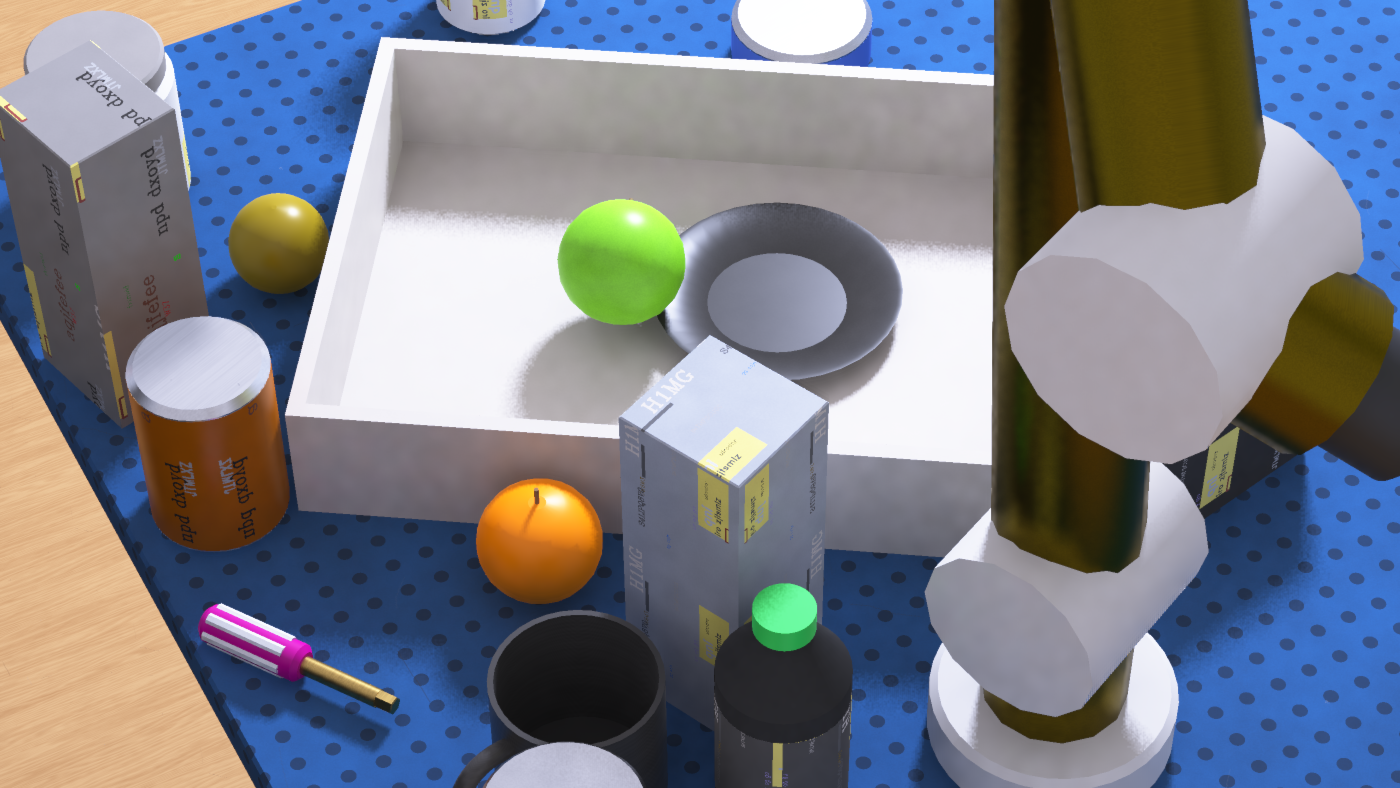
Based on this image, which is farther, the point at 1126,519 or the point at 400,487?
the point at 400,487

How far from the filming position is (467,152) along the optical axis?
195.3 centimetres

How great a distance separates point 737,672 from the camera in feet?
5.060

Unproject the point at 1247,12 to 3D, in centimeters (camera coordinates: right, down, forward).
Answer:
(20.1, -14.0, 121.5)

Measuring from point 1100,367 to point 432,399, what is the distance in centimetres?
66.8

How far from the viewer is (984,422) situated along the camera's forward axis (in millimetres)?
1802

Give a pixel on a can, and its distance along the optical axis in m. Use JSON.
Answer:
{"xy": [209, 433], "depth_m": 1.674}

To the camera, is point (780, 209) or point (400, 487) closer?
point (400, 487)

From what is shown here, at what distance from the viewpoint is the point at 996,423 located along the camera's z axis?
1.493 m

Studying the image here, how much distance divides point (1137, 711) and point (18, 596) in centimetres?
149.8

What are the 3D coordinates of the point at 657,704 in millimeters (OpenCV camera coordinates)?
(-20, 147, 1568)

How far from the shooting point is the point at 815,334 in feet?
6.046

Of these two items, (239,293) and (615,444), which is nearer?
(615,444)

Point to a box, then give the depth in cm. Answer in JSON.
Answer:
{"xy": [98, 216], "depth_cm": 169.9}

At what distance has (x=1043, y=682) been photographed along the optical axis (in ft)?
5.084

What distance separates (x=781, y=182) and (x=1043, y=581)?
48.4 cm

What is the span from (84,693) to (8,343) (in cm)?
43.3

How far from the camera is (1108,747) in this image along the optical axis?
1.610m

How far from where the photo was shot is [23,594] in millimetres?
2886
